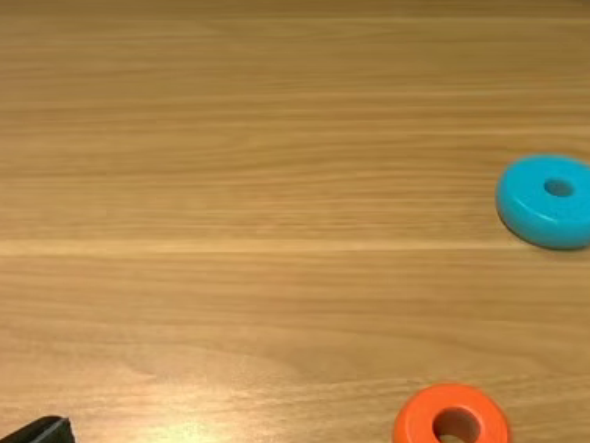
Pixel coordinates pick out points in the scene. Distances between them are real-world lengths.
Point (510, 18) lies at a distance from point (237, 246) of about 36 centimetres.
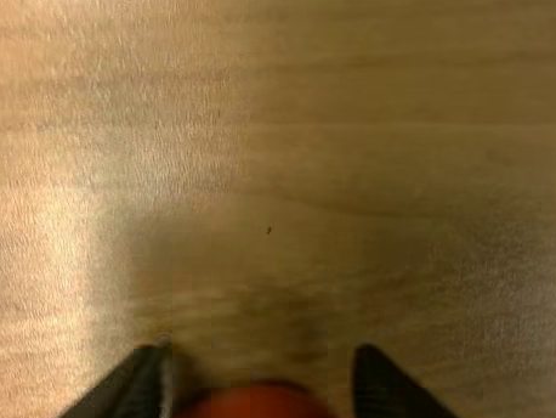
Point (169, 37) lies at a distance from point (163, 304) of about 5 centimetres.
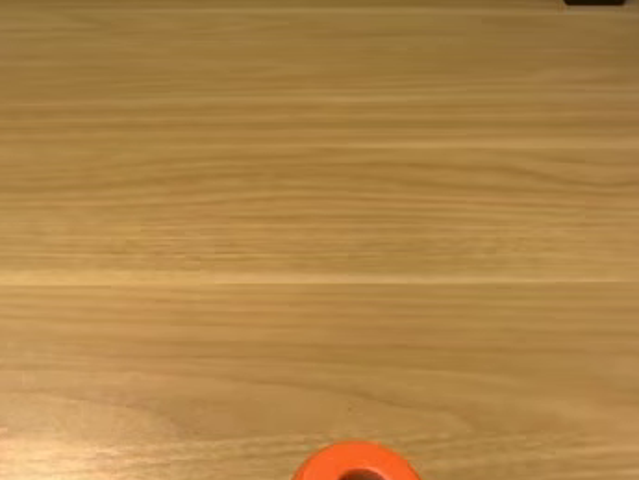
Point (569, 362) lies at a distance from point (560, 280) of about 5 centimetres.
